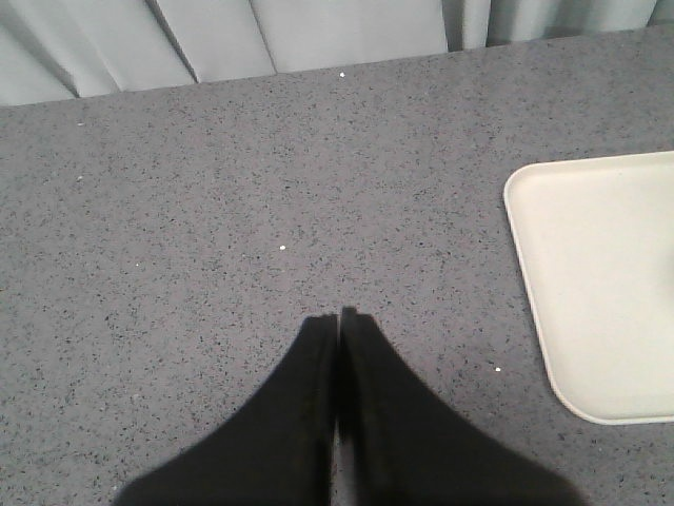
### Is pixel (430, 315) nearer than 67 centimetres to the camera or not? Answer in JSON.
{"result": true}

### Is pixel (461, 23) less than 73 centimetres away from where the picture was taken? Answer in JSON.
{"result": true}

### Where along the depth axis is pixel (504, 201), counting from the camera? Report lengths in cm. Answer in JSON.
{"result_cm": 44.4}

